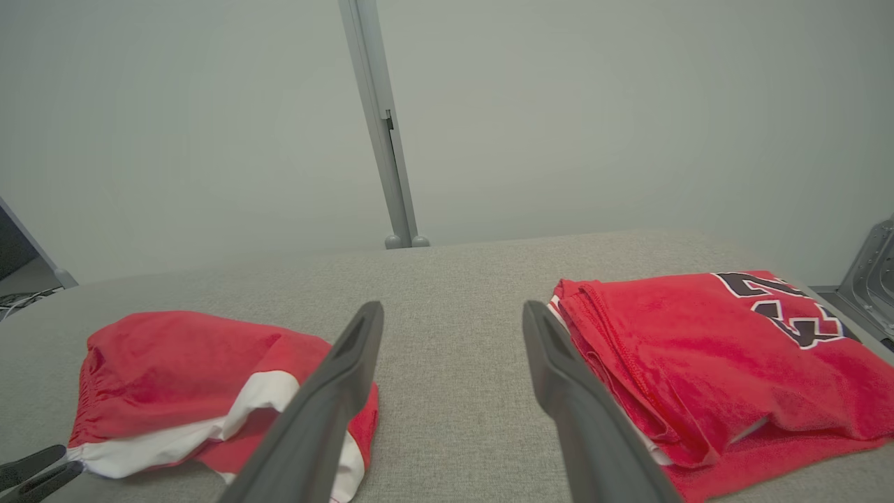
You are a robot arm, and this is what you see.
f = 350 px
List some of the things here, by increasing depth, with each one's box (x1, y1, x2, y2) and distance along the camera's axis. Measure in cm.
red and white cloth: [550, 271, 894, 502]; 19.6 cm
red and white cloth: [68, 312, 378, 503]; 23.6 cm

